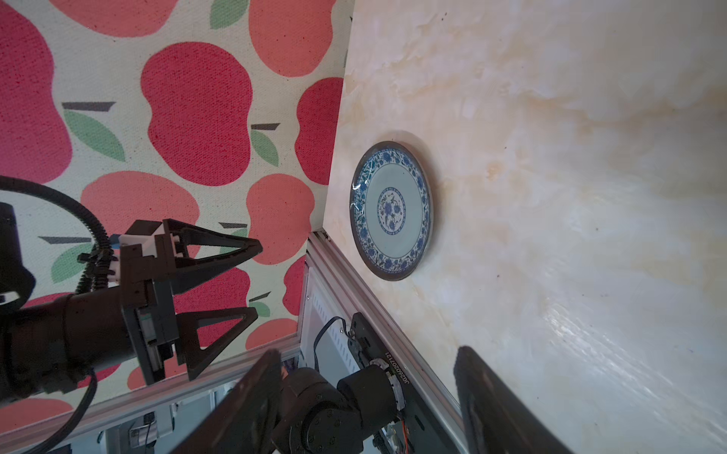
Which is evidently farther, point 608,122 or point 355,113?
point 355,113

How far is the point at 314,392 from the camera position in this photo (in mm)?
253

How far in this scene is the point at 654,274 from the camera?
136 millimetres

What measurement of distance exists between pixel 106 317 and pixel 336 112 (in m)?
0.41

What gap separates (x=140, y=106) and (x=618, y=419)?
53.9cm

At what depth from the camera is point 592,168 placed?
15.4 cm

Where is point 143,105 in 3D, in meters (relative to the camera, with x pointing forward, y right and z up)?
(0.330, -0.292, 0.136)

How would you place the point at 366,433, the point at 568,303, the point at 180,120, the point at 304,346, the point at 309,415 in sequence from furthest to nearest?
the point at 304,346, the point at 180,120, the point at 366,433, the point at 309,415, the point at 568,303

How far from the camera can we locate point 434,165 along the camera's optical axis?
0.835 feet

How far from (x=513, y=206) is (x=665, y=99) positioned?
90mm

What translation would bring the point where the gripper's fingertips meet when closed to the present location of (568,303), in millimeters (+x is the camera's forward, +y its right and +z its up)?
(74, 135, -4)

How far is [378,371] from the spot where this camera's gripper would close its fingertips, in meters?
0.26

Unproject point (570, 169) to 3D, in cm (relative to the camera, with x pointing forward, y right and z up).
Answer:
(16.3, 13.1, 2.9)

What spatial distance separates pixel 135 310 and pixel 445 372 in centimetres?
27.0

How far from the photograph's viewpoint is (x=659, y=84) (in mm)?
130

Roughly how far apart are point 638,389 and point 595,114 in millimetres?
150

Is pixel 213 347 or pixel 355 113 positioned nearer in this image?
pixel 213 347

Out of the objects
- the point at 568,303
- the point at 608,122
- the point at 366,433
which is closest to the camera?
the point at 608,122

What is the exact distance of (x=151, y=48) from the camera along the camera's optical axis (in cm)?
31.3

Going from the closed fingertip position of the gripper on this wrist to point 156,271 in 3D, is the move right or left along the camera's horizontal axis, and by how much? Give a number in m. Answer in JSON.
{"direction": "left", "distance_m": 0.148}

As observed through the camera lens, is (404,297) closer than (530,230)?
No

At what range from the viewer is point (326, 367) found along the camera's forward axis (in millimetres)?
512

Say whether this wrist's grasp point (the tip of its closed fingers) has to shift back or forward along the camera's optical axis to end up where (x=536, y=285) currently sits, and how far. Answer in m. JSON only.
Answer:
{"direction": "forward", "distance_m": 0.090}

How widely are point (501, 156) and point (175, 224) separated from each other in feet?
0.90

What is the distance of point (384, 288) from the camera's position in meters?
0.34

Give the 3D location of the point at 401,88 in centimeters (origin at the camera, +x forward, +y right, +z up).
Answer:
(28.8, 3.9, 13.7)

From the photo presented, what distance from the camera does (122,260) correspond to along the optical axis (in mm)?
195
